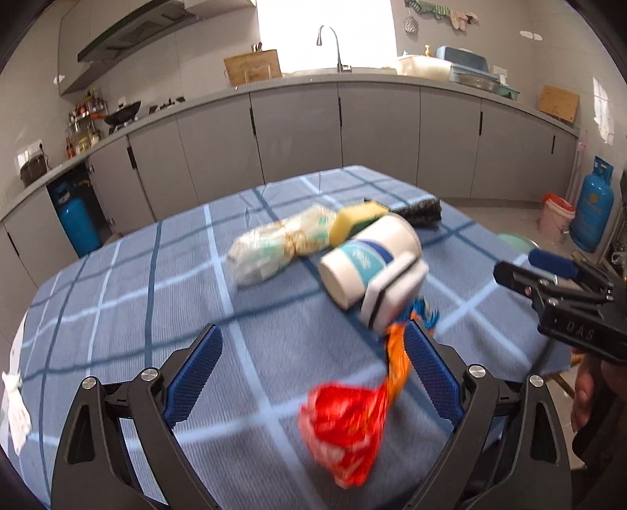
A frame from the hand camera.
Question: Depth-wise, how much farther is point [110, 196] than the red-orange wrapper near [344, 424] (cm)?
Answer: 111.2

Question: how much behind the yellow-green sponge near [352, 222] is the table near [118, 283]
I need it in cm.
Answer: 4.7

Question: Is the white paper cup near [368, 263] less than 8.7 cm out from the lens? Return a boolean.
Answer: False

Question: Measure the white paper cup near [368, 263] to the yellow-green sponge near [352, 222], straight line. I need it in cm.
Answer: 5.8

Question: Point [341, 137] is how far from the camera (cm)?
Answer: 110.4

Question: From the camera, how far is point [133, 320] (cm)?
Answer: 23.4

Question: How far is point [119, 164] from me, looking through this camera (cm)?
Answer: 109.9

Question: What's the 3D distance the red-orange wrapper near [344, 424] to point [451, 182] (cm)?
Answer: 148.2

